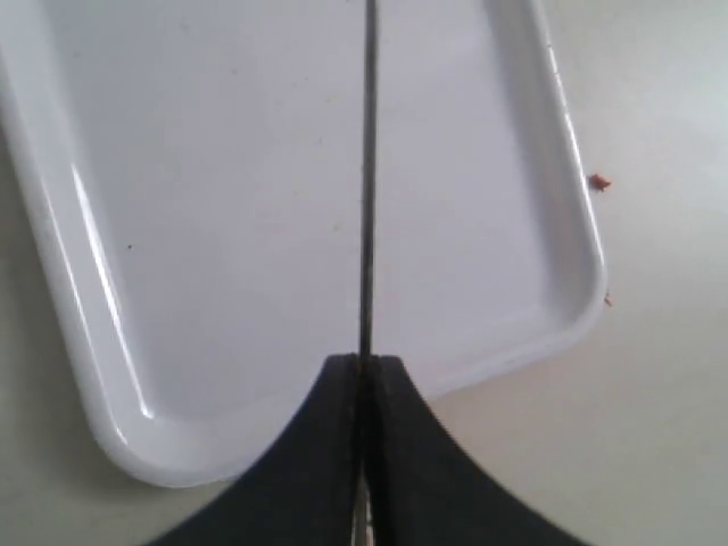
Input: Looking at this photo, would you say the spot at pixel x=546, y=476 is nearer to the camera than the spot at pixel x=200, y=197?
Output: No
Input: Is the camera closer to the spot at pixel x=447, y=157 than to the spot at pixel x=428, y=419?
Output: No
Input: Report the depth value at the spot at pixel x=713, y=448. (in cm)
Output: Looks like 25.2 cm.
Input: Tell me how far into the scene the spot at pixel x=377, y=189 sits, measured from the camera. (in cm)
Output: Around 20.7 cm.
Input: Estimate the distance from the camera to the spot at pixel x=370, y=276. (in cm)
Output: That's 20.4 cm.
